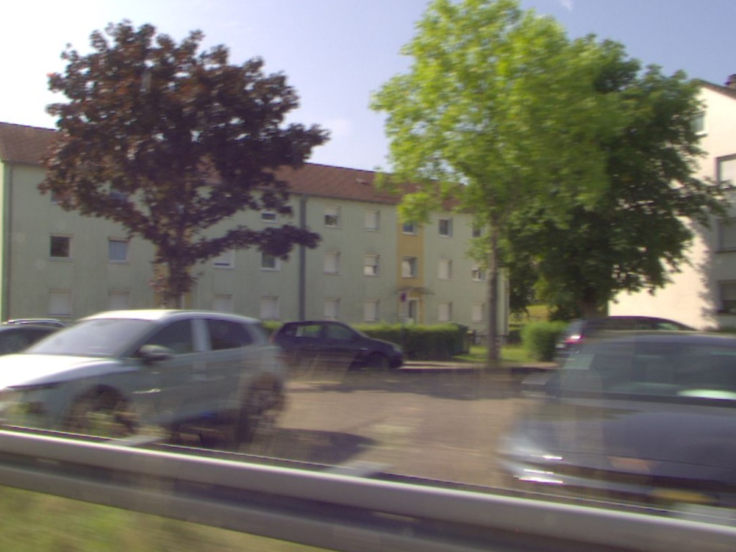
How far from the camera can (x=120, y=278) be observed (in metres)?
35.1

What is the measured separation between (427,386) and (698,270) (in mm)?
23686

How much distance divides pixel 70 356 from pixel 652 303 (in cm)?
3457

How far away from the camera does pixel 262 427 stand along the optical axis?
9.09m

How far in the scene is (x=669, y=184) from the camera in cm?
3203

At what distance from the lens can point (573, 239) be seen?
29.5 meters

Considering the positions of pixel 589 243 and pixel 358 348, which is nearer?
pixel 358 348

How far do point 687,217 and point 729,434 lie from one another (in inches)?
1106

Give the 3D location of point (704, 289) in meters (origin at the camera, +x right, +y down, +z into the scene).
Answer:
(15.27, 0.65, 35.29)

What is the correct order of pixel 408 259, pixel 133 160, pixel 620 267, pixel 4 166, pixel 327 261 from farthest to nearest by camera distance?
pixel 408 259
pixel 327 261
pixel 4 166
pixel 620 267
pixel 133 160

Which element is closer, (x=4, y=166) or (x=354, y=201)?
(x=4, y=166)

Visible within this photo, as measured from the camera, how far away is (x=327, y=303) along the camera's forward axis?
42376mm

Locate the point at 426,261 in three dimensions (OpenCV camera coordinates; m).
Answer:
(3.54, -0.89, 46.49)

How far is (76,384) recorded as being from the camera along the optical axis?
21.4ft

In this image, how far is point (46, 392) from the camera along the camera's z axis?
6.30 m

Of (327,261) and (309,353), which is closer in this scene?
(309,353)

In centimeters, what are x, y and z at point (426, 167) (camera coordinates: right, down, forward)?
(143, -263, 1865)

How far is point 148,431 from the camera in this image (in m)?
7.27

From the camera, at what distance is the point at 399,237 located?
45.3m

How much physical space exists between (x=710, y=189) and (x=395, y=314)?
19.7 m

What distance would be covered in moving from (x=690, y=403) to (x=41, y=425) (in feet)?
17.3

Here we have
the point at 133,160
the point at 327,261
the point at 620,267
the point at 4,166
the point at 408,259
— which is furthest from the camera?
the point at 408,259

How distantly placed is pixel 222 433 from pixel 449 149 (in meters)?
11.1
